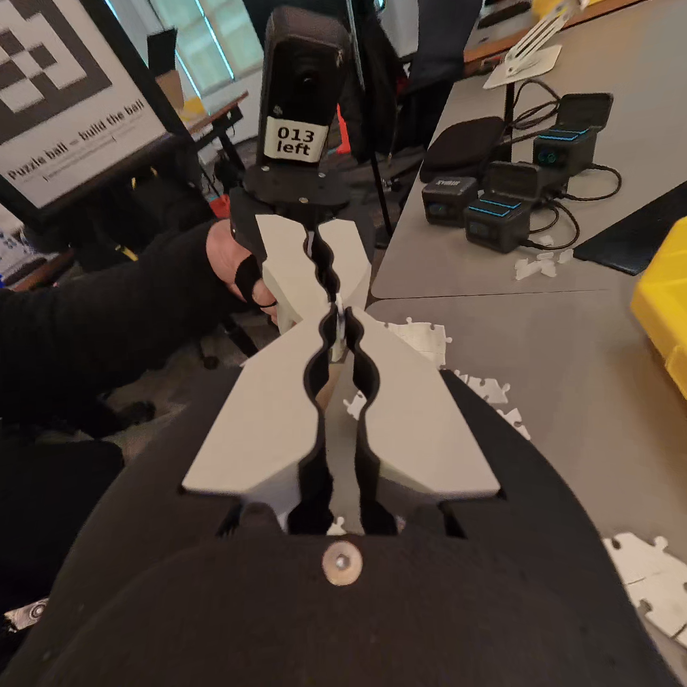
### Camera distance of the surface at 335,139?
149.8 in

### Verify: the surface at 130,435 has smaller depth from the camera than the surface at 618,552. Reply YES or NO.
NO

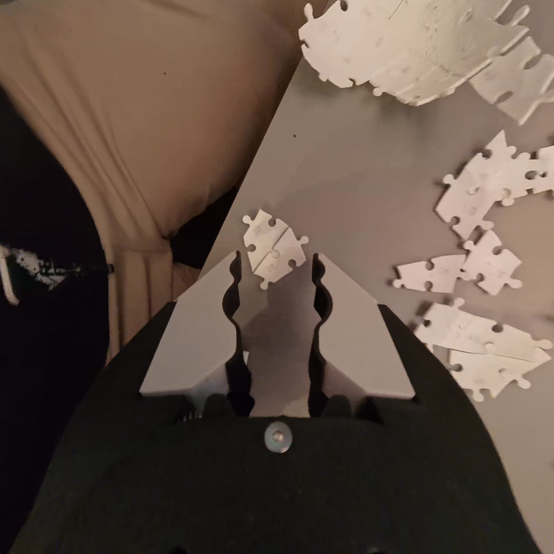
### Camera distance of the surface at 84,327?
7.4 in

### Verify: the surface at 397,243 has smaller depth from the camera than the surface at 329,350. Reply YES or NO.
NO

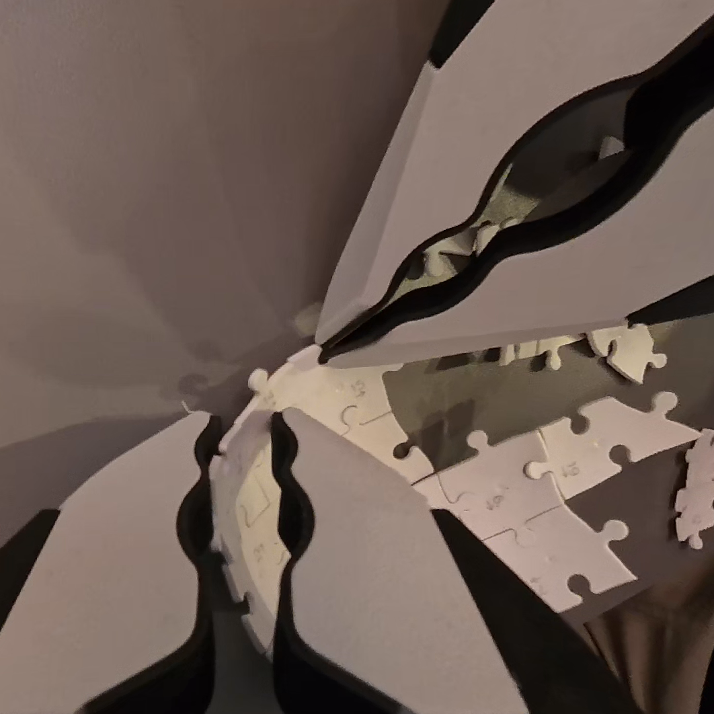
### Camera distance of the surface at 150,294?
5.1 in

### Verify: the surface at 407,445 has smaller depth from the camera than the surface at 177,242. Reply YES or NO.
NO

